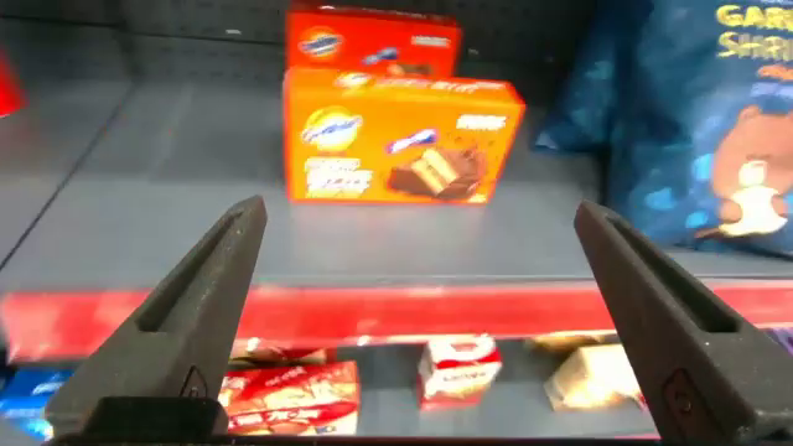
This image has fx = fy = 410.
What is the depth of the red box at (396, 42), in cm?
39.6
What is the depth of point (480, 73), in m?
0.466
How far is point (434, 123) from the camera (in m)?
0.304
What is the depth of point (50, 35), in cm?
40.1
